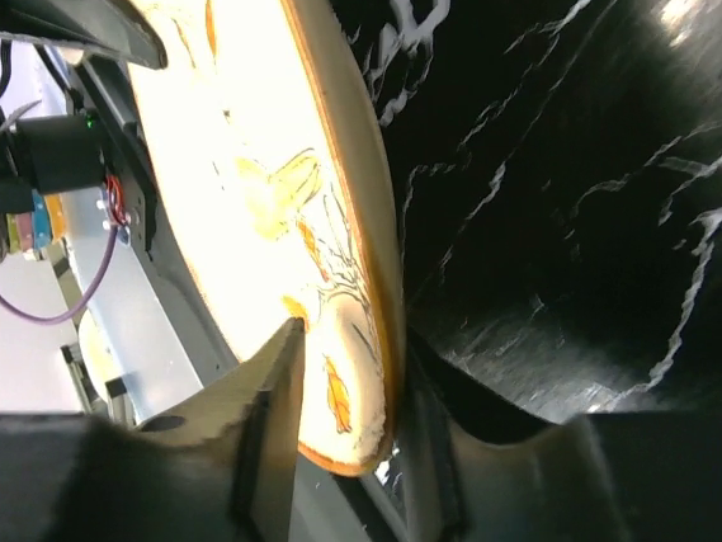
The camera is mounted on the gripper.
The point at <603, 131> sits 108 millimetres from the camera.
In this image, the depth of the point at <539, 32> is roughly 112 millimetres.
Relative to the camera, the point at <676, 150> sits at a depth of 98 millimetres.
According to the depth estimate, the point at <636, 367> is 117 millimetres from the camera.
